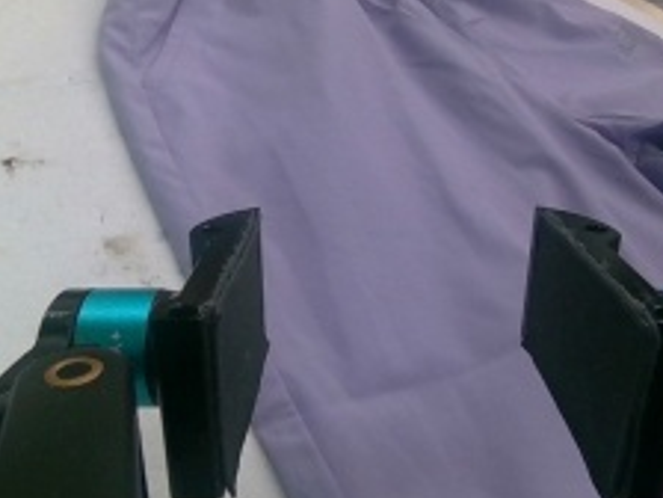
Check which of the shorts at column 483, row 149 and the surface at column 463, row 312 is farther from the camera.
(A) the shorts at column 483, row 149 (B) the surface at column 463, row 312
(A)
Check which of the surface at column 31, row 173 and the surface at column 19, row 457 is farther from the camera.
(A) the surface at column 19, row 457 (B) the surface at column 31, row 173
(B)
Check which of the surface at column 13, row 117 and the surface at column 486, row 443 is farther from the camera.
(A) the surface at column 486, row 443 (B) the surface at column 13, row 117
(B)
Check which of the surface at column 614, row 200 and the surface at column 628, row 309 is farther from the camera.
(A) the surface at column 628, row 309 (B) the surface at column 614, row 200
(B)
Distance, the shorts at column 483, row 149 to the surface at column 13, row 117?
(A) 193 mm (B) 81 mm (C) 125 mm (D) 52 mm
(A)
